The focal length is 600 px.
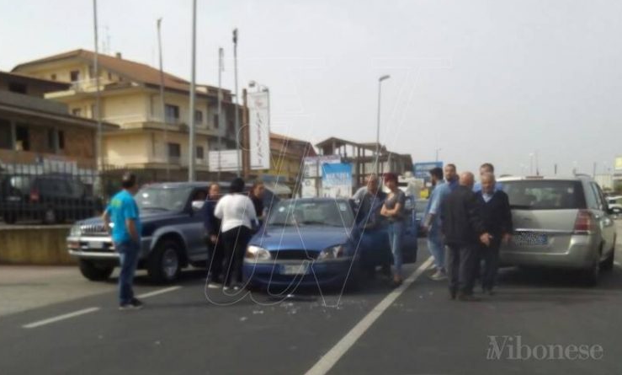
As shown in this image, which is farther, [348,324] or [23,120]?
[23,120]

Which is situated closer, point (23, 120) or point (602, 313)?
point (602, 313)

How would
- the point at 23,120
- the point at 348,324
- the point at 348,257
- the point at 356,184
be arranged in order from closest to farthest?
the point at 348,324 < the point at 348,257 < the point at 356,184 < the point at 23,120

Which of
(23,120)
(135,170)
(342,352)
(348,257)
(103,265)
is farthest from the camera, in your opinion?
(23,120)

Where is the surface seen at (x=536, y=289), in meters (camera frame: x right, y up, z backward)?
(3.24, -1.46, -8.64)

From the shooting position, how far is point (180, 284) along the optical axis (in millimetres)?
10121

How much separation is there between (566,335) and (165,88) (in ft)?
141

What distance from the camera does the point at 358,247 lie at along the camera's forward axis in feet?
29.0

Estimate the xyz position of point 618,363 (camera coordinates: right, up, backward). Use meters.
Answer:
(2.57, -1.47, -5.03)

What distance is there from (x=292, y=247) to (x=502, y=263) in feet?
10.5

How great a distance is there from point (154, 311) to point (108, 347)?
183cm

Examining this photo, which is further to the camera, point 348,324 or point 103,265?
point 103,265

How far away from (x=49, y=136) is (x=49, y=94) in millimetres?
11683

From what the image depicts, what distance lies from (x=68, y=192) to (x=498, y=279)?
10.1 m

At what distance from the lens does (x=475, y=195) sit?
7.84m

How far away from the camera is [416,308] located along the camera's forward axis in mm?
7424

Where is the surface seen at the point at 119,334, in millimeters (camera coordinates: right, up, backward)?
(-2006, -1547, -6327)

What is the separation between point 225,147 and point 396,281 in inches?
1585

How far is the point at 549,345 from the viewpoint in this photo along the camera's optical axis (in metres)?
5.62

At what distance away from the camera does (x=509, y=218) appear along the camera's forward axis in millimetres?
8234

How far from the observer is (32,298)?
8948mm

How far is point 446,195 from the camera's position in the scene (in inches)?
315

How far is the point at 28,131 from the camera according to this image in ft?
118
